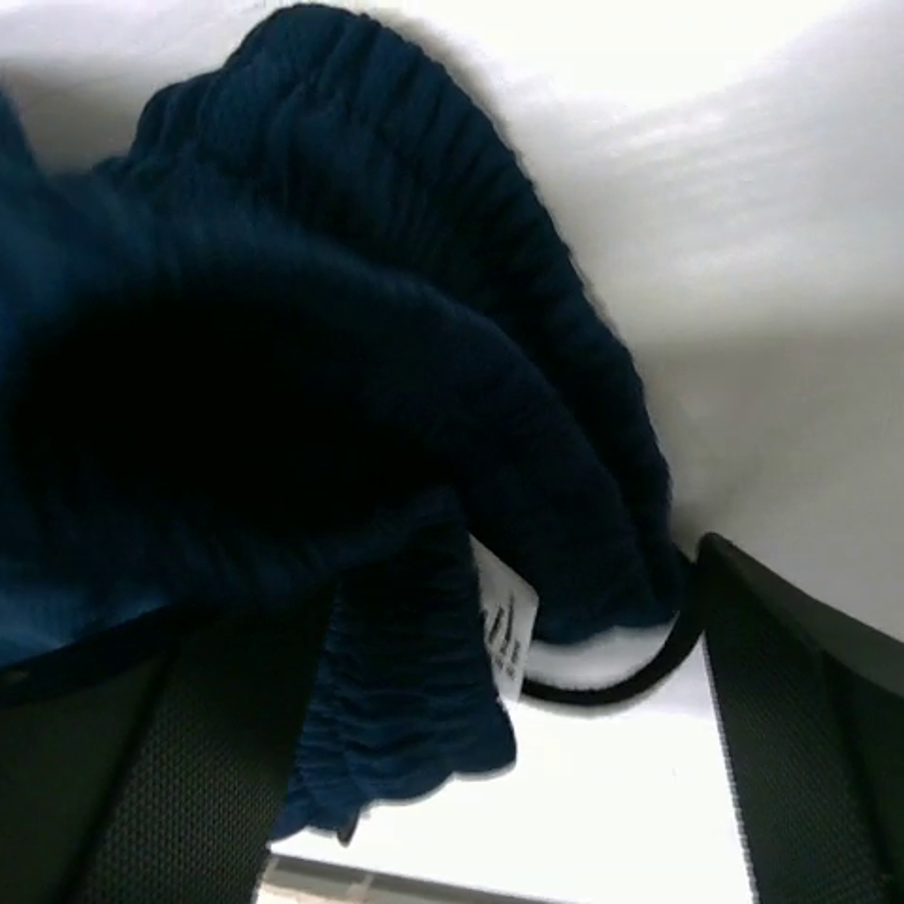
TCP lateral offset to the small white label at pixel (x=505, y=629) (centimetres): left by 0.1
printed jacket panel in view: No.
